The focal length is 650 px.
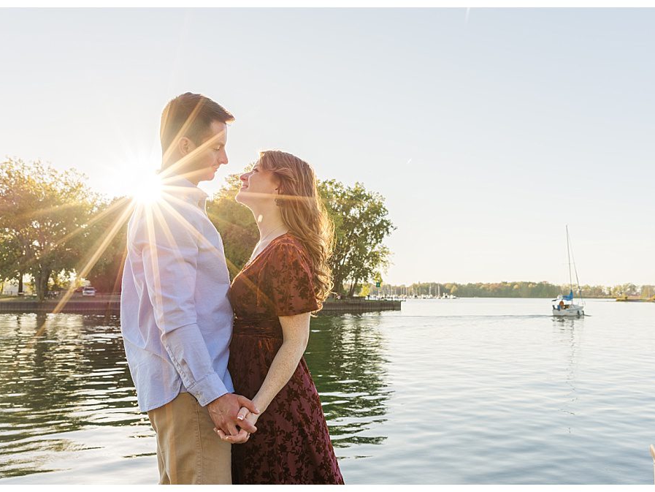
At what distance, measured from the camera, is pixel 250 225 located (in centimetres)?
3777

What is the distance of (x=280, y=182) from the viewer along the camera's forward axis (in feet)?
7.78

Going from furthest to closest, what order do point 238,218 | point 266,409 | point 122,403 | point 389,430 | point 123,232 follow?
point 123,232
point 238,218
point 122,403
point 389,430
point 266,409

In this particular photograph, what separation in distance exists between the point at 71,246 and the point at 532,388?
3403cm

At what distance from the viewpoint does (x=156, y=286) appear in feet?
6.71

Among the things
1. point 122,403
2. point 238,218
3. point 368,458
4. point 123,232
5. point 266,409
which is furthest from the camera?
point 123,232

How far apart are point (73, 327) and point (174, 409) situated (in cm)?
2643

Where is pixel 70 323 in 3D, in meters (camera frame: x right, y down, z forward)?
(-11.23, 3.38, 28.67)

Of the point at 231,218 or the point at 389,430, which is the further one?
the point at 231,218

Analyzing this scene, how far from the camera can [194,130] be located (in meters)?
2.27

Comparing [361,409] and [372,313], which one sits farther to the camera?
[372,313]

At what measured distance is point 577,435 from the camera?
30.7 feet

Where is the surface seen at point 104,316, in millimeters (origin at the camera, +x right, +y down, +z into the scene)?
(-11911, 3737, 34962)

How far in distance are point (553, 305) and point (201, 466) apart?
2058 inches

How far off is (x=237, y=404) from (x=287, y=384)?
280 millimetres

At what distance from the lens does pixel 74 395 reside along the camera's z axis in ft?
37.5

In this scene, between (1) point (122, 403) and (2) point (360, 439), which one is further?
(1) point (122, 403)

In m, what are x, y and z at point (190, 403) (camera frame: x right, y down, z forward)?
(-0.44, 0.51, 2.10)

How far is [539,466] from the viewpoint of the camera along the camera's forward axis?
25.2 ft

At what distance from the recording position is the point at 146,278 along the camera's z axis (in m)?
2.07

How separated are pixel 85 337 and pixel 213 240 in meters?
21.4

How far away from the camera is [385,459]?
7731 mm

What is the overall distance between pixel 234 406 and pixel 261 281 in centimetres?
44
